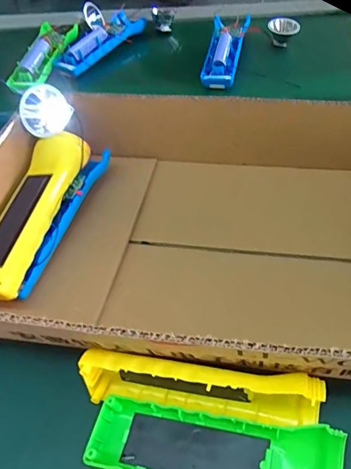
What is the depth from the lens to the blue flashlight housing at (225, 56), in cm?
54.8
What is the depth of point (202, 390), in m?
0.244
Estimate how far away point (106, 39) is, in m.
0.565
